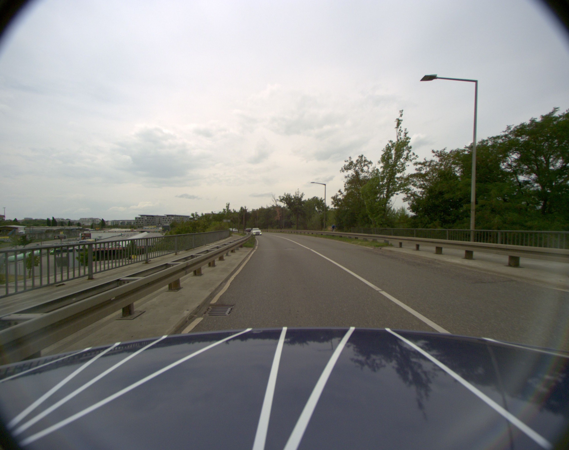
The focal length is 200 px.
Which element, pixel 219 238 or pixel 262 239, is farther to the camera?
pixel 262 239

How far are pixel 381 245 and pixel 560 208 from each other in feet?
29.4

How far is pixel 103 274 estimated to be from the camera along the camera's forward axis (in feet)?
19.6

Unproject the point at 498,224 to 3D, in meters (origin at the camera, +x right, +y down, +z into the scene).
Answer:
(9.56, -0.11, 8.96)

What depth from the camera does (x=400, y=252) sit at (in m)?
9.68

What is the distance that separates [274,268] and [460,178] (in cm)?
1338

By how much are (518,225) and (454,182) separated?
5.05m

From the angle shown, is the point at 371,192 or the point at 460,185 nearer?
the point at 460,185

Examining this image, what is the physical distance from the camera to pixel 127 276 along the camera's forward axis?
20.5 ft

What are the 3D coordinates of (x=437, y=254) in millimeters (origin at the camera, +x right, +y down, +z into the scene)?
(6396, 1142, 8438)

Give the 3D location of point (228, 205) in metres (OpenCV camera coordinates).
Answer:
(-19.29, -7.41, 67.96)

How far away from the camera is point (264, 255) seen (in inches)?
460

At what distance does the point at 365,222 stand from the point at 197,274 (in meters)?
21.5

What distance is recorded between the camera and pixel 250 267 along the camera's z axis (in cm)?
807

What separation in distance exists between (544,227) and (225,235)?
23751 mm

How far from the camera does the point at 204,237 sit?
48.0 feet

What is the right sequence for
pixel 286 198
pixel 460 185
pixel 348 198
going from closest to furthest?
pixel 460 185, pixel 348 198, pixel 286 198

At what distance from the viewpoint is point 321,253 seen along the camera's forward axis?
10799 mm

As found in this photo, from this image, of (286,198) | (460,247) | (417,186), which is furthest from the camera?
(286,198)

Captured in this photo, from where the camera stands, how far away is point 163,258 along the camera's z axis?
354 inches

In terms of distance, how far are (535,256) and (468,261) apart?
1961 mm

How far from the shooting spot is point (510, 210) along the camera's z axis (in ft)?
31.6

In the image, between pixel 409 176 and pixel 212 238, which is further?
pixel 409 176
